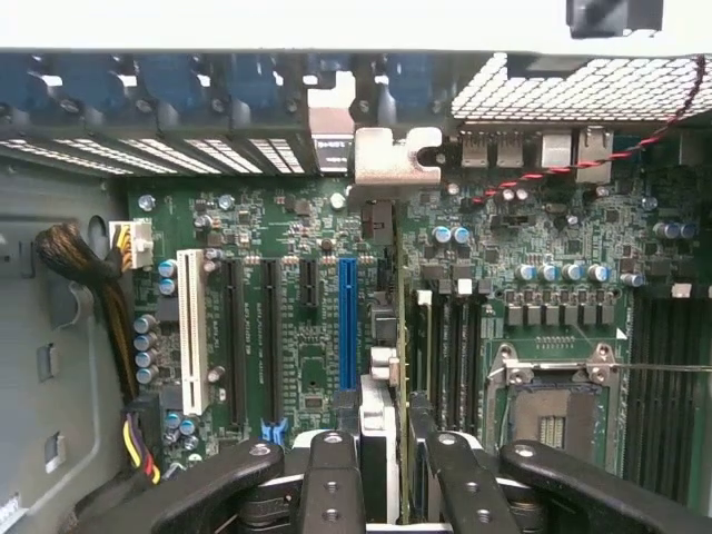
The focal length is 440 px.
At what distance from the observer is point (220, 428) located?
0.793 feet

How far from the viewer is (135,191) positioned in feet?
0.749

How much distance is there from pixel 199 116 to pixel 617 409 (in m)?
0.262

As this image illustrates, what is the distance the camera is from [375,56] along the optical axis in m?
0.117

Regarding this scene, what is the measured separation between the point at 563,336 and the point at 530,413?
4.7 centimetres

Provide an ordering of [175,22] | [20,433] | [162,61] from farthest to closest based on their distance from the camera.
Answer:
1. [20,433]
2. [162,61]
3. [175,22]

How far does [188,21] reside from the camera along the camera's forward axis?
80 millimetres

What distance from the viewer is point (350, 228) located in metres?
0.234

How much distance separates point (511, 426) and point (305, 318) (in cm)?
13.0

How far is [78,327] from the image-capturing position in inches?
7.78

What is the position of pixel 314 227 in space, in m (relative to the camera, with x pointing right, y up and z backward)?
(-0.022, 0.024, -0.234)

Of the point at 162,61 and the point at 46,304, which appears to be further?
the point at 46,304

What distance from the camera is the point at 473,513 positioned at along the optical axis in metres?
0.076

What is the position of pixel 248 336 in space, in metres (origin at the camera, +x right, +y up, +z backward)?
(-0.058, -0.035, -0.238)

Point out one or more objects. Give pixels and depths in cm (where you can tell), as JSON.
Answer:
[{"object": "gpu", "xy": [381, 391]}, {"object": "processor socket", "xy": [550, 411], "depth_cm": 24.5}, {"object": "motherboard", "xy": [300, 246], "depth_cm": 23.4}]

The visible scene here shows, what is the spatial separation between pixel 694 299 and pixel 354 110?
0.762 ft

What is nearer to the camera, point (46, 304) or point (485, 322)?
point (46, 304)

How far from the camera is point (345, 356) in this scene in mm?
231
